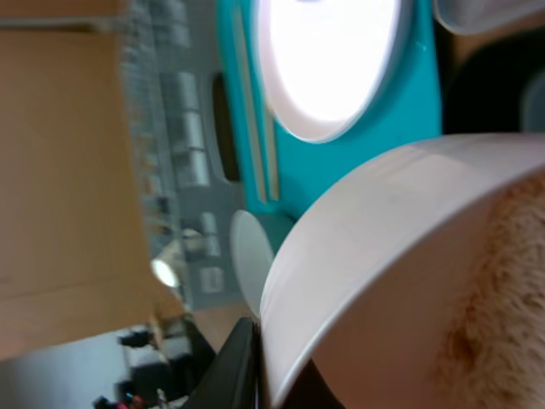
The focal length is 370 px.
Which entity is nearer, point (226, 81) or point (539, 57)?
point (539, 57)

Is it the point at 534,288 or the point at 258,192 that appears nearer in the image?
the point at 534,288

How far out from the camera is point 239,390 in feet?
0.198

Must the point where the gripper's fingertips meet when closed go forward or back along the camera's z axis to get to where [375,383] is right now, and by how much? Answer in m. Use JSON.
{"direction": "forward", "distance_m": 0.031}

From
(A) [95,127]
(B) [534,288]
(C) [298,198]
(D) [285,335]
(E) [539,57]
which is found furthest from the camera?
(A) [95,127]

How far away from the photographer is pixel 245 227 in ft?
1.394

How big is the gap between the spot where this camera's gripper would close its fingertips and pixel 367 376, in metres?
0.051

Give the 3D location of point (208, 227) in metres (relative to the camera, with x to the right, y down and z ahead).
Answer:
(-0.087, 0.031, 0.496)

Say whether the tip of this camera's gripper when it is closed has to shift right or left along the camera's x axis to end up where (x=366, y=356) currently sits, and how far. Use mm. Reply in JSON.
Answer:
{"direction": "right", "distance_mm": 34}

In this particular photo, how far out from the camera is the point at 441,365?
0.132 meters

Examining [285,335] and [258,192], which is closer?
[285,335]

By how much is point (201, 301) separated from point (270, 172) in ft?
0.674

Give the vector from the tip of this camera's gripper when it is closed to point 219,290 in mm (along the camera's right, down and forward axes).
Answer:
(-70, 83, 408)

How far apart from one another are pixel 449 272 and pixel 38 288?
1.040 m

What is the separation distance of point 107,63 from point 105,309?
662 millimetres

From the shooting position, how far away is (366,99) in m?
0.246

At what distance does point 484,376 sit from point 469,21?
6.48 inches

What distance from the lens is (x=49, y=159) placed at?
36.20 inches

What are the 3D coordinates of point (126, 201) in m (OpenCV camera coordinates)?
(-0.398, -0.008, 0.992)

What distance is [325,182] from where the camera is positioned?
1.082 ft

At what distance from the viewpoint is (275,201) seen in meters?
0.428

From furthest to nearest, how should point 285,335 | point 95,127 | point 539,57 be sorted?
point 95,127 > point 539,57 > point 285,335

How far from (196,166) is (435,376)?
409 millimetres

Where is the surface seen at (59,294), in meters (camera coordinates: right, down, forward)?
(-0.549, 0.232, 0.929)

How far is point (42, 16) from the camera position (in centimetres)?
84.6

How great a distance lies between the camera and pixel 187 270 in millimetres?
486

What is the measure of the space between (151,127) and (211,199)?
52.5 centimetres
